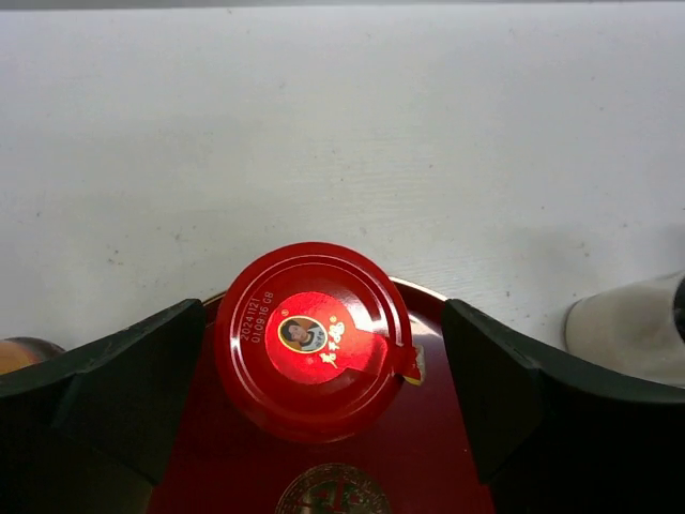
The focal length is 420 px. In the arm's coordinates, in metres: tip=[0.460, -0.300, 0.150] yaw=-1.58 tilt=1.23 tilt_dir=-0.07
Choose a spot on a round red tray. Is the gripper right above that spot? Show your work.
Round red tray: pixel (428, 450)
Spot straight below the gripper: (321, 309)
Offset right in the image ≈ 0.084 m
Offset up in the image ≈ -0.058 m
Image right, in the arm's axes = (cos(yaw), sin(yaw)) = (cos(-1.58), sin(-1.58)) = (-0.009, -1.000)
Image up, in the arm's axes = (-sin(yaw), cos(yaw)) = (1.000, -0.009)
Move = offset right × image right + offset up × image up = 0.084 × (-0.009, -1.000) + (-0.058) × (1.000, -0.009) = (-0.059, -0.083) m
Goal = tip + move = (0.460, -0.300) + (-0.059, -0.083) = (0.401, -0.383) m
Distance to move = √((-0.059)² + (-0.083)²) = 0.102 m
Lined up (within 0.02 m)? 0.102 ≥ 0.02, so no
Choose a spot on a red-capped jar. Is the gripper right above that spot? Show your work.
Red-capped jar: pixel (310, 337)
Spot straight below the gripper: (321, 309)
Offset right in the image ≈ -0.005 m
Offset up in the image ≈ -0.012 m
Image right, in the arm's axes = (cos(yaw), sin(yaw)) = (cos(-1.58), sin(-1.58)) = (-0.009, -1.000)
Image up, in the arm's axes = (-sin(yaw), cos(yaw)) = (1.000, -0.009)
Move = offset right × image right + offset up × image up = -0.005 × (-0.009, -1.000) + (-0.012) × (1.000, -0.009) = (-0.012, 0.005) m
Goal = tip + move = (0.460, -0.300) + (-0.012, 0.005) = (0.448, -0.295) m
Distance to move = √((-0.012)² + 0.005²) = 0.013 m
Lined up (within 0.02 m)? 0.013 < 0.02, so yes
